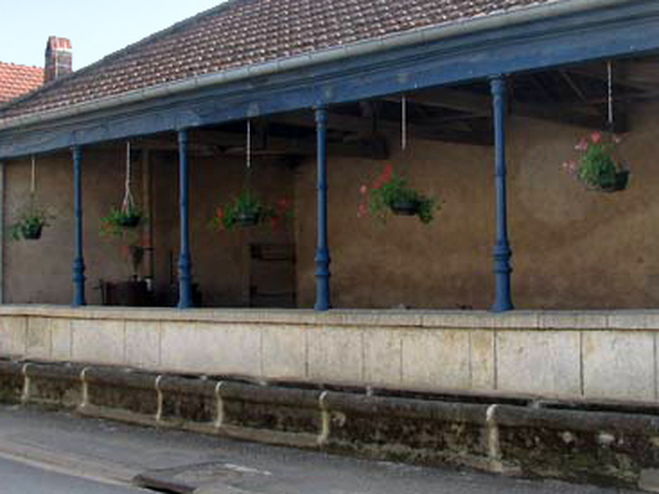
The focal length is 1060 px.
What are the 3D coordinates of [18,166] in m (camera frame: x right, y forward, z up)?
(-4.55, 15.69, 1.19)

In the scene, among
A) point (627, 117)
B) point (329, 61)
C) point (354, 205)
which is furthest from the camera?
point (354, 205)

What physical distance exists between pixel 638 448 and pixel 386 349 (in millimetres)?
2924

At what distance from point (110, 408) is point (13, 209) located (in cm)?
441

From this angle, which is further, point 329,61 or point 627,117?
point 627,117

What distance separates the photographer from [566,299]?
43.5 ft

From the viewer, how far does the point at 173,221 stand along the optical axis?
16855mm

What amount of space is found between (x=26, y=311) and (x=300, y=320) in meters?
5.39

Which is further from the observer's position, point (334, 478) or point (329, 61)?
point (329, 61)

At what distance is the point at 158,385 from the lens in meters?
11.8

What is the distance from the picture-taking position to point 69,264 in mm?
16160

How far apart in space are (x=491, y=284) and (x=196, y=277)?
16.7 ft

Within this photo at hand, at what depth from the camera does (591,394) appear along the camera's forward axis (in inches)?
333

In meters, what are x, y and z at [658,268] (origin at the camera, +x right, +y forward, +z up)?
(3.88, 12.34, -0.26)

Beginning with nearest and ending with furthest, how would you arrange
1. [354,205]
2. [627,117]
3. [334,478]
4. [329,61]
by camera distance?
[334,478], [329,61], [627,117], [354,205]

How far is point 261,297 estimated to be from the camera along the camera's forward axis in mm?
17106

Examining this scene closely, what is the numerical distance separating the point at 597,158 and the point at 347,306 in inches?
277

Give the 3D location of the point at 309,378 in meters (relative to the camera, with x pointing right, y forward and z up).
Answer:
(-0.20, 10.74, -1.31)

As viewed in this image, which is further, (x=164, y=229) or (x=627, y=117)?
(x=164, y=229)

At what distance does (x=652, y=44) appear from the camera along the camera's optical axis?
26.9 feet

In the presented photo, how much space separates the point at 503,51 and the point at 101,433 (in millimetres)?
5961

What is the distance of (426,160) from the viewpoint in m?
14.8

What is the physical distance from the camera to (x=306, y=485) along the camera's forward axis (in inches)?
338
